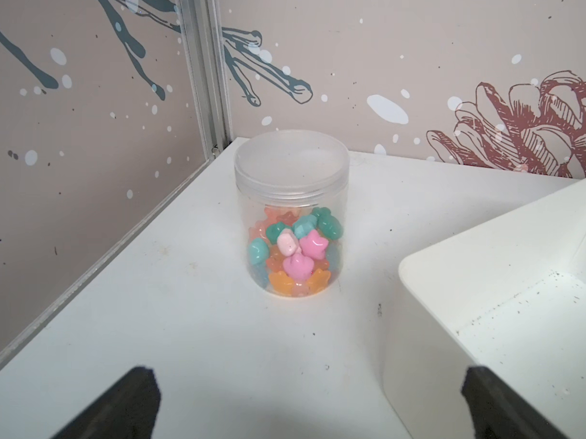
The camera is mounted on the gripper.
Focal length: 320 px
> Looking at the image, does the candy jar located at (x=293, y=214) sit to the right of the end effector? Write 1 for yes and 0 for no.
0
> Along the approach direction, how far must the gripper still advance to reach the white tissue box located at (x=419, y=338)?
I'd say 0.044 m.
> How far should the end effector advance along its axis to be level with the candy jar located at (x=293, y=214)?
Close to 0.128 m.
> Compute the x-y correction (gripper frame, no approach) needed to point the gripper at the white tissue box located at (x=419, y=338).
Go 0.050 m to the right and 0.035 m down.
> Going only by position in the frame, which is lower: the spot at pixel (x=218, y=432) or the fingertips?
In the frame, the spot at pixel (x=218, y=432) appears lower than the fingertips.
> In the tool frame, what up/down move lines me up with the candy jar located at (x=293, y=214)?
For the arm to point straight at the candy jar located at (x=293, y=214), its up/down shift in the end effector's frame is 0.020 m down.
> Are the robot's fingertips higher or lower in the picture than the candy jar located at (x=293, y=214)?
In the picture, the robot's fingertips appear lower than the candy jar located at (x=293, y=214).
